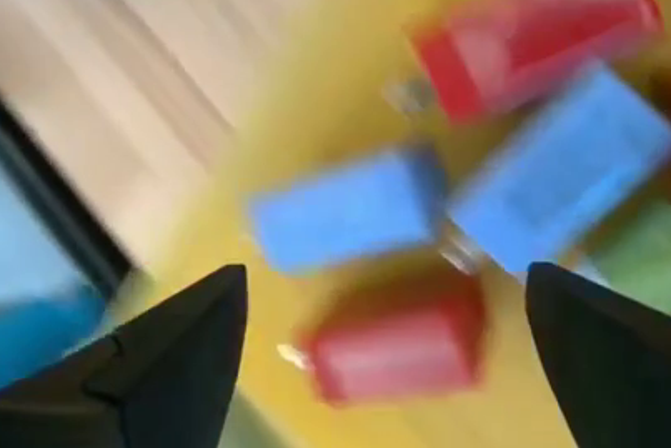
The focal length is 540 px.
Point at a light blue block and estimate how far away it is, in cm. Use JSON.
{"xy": [595, 145], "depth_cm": 13.5}
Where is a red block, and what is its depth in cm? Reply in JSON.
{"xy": [575, 15], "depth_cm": 13.0}
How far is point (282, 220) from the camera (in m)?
0.173
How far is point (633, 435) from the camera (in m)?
0.074
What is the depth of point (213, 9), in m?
0.216
